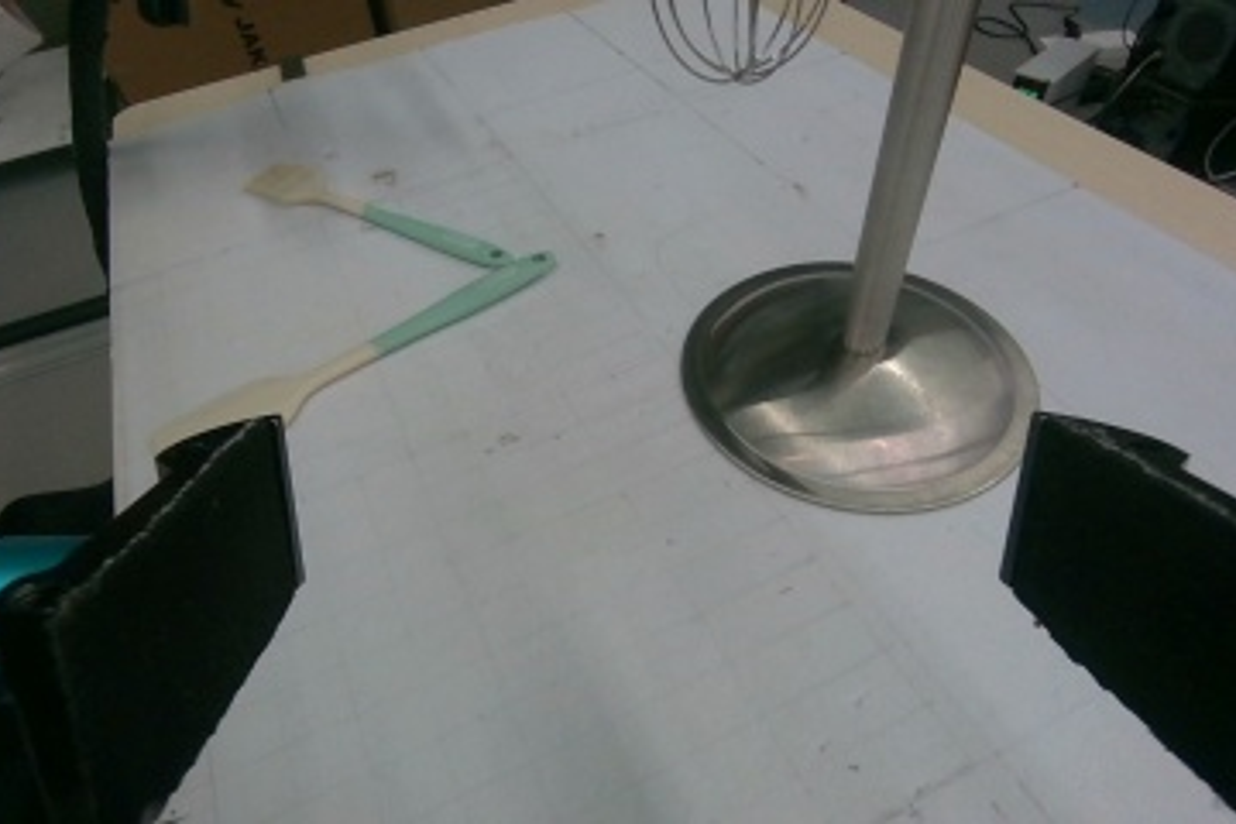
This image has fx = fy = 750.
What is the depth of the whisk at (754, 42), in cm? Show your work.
True size ≈ 10.0 cm
Edges: (667, 42), (805, 42)
Apparent size = 805 - 667 = 138 px
Depth = focal length × true size / apparent size = 750 × 10.0 / 138 = 54.3 cm
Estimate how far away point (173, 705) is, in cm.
6.6
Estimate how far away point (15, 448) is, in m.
1.197
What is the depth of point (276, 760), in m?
0.238
